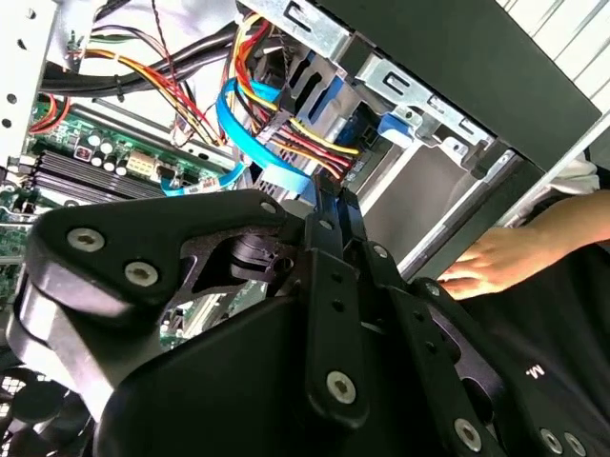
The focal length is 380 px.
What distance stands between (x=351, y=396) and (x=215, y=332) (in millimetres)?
28

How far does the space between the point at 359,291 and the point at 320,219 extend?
2.8 cm

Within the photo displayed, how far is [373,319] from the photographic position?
0.102 meters

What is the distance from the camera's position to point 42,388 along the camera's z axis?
330 mm

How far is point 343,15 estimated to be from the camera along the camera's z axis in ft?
0.416

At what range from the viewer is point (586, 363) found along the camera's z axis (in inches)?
22.01

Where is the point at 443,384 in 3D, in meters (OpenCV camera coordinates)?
(0.028, 0.032, 0.076)

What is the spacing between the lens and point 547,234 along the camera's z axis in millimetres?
477

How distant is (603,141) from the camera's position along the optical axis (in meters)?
0.851

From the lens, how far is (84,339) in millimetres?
66

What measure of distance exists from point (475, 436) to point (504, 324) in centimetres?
63.9

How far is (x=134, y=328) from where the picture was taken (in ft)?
0.230

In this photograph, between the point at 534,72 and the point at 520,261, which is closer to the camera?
the point at 534,72

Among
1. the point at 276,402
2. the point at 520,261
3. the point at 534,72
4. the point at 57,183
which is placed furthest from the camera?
the point at 520,261

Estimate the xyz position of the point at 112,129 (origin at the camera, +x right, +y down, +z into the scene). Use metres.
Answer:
(-0.150, -0.076, 0.294)

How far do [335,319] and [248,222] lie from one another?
0.124 ft

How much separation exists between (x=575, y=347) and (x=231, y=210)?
2.196 ft

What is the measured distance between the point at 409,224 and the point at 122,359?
0.217 m

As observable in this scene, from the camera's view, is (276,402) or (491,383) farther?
(491,383)

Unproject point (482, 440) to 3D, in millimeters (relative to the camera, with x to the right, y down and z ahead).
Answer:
(32, 39, 67)

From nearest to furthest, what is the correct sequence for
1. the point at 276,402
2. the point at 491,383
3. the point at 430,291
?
1. the point at 276,402
2. the point at 491,383
3. the point at 430,291

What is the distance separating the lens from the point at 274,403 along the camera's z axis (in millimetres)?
65
